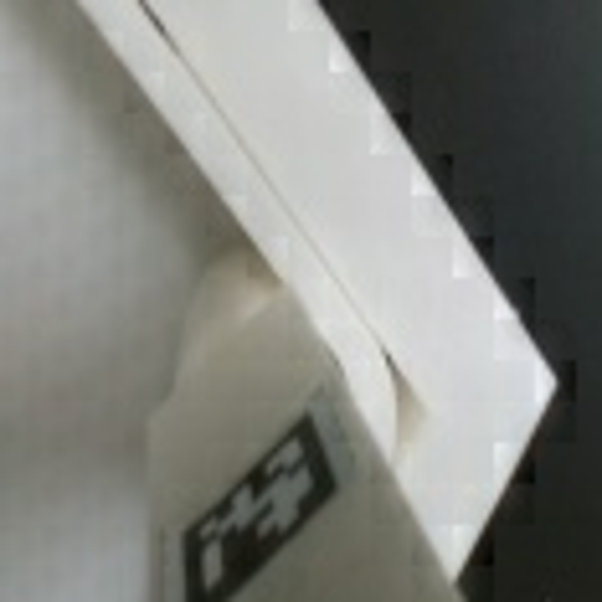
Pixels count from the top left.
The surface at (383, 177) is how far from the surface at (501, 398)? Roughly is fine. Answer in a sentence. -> It comes to 38 millimetres.
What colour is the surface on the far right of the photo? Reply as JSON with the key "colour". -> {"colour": "dark grey"}
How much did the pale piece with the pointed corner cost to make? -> Can't tell from the photo
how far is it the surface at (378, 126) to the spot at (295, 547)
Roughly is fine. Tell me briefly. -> Somewhere around 79 millimetres.
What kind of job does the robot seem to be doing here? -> Possibly handling or assembling pale parts
